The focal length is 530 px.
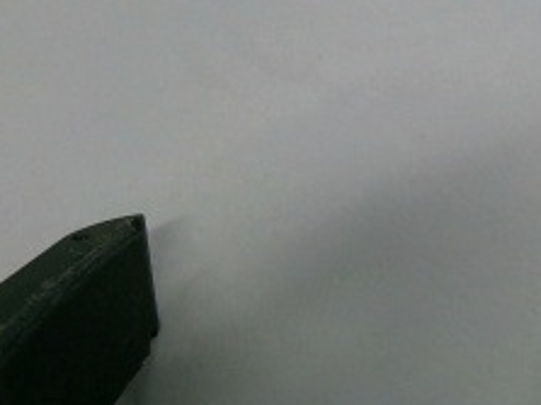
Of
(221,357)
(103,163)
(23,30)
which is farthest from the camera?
(23,30)

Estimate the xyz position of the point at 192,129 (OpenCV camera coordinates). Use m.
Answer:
(-0.017, -0.016, 0.124)

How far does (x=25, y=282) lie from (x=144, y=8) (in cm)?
9.3

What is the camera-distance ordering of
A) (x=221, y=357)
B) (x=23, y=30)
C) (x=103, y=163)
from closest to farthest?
(x=221, y=357) < (x=103, y=163) < (x=23, y=30)

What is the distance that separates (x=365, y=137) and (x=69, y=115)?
0.069 meters

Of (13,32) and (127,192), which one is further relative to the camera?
(13,32)

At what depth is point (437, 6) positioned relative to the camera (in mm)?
128

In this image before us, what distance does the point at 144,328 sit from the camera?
9.5 centimetres

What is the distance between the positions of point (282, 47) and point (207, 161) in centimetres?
3.5

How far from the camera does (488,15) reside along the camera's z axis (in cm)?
12.5

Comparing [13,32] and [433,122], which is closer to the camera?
[433,122]

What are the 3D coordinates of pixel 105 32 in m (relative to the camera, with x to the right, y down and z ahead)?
(-0.041, -0.043, 0.141)

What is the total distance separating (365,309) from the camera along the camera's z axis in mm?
99

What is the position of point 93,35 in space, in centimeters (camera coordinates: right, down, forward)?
(-4.3, -4.2, 14.1)

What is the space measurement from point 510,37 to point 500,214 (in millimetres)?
48

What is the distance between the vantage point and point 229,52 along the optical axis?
0.433 ft

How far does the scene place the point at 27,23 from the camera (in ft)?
0.482

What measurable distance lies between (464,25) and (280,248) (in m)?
0.072

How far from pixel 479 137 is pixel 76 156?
0.293ft

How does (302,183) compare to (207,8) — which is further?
(207,8)

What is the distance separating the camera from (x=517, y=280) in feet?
0.314

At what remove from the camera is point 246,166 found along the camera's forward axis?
0.117m

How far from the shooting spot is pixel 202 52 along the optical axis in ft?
0.438
